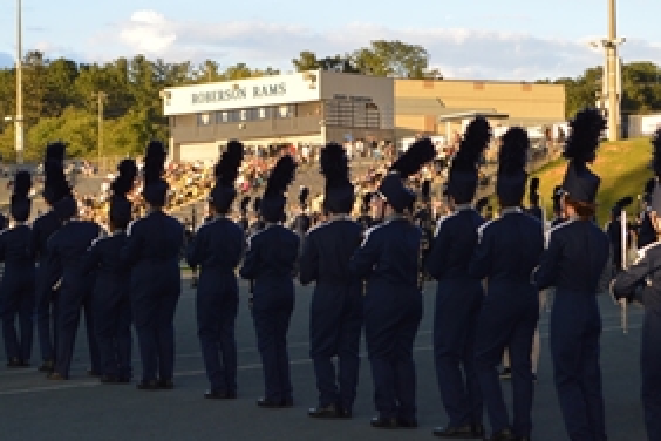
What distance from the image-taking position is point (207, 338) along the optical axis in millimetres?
12109

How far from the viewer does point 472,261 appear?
10124 millimetres

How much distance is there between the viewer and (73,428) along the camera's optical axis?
10188 mm

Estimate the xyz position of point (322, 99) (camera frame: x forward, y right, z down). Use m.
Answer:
(74.20, -0.49, -6.93)

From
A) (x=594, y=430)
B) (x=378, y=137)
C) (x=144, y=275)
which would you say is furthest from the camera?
(x=378, y=137)

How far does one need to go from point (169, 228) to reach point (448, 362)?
12.3 feet

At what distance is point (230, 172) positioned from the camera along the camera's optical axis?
12696 millimetres

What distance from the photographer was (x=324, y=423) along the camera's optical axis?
1074cm

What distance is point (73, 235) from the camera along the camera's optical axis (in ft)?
43.8

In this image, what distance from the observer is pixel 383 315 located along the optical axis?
34.8 feet

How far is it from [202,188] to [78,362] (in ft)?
106

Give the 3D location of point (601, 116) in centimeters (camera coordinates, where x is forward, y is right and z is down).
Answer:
(994, 204, -79)

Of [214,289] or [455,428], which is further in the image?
[214,289]

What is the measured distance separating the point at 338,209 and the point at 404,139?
61624 millimetres

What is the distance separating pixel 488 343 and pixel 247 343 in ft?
25.8

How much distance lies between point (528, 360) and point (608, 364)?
5228 mm

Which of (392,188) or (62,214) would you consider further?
(62,214)

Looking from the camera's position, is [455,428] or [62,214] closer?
[455,428]

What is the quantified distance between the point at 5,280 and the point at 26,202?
96cm

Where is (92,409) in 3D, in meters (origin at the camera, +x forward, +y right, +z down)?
(11.20, -2.08, 1.65)

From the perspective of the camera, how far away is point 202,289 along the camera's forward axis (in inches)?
478

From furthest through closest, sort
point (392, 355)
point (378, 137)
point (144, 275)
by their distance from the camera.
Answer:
point (378, 137)
point (144, 275)
point (392, 355)

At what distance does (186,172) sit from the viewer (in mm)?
52564
